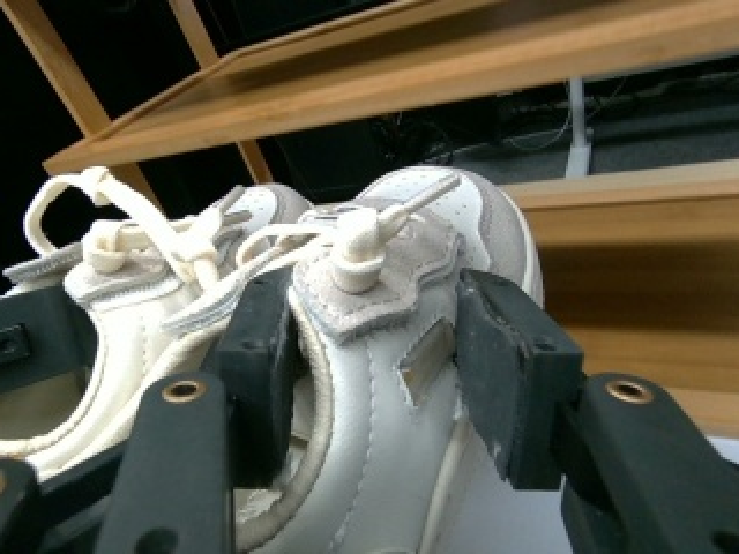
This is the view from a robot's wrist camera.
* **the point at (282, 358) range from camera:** 3.0in.
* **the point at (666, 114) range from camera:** 73.3in.
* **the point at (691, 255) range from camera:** 13.5in.
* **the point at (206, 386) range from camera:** 2.7in.
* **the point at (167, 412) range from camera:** 2.5in.
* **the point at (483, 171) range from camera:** 73.3in.
